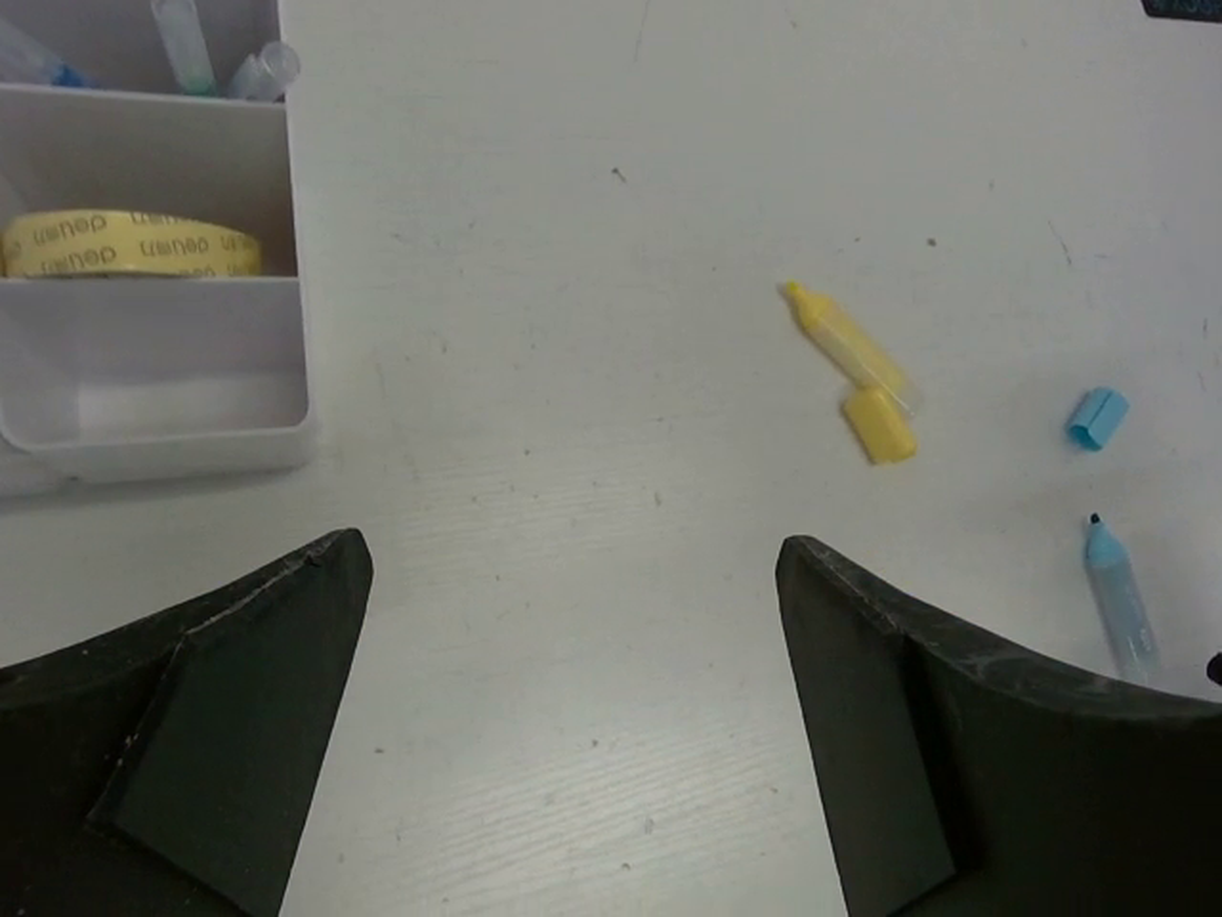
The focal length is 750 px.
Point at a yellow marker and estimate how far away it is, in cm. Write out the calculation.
Location: (863, 362)
Edge pixels: (788, 284), (913, 412)
Span in pixels = sqrt((913 - 788)^2 + (412 - 284)^2) = 179 px
Real span ≈ 10.2 cm
Depth = focal length * real span / span in pixels = 750 * 10.2 / 179 = 42.7 cm
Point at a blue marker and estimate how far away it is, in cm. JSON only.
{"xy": [1121, 610], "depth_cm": 43.8}
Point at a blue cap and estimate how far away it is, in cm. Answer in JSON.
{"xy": [1100, 411], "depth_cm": 45.9}
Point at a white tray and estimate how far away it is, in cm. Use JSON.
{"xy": [134, 381], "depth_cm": 31.1}
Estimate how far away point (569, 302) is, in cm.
38.3
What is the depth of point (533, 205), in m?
0.388
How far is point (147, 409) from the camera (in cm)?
31.1
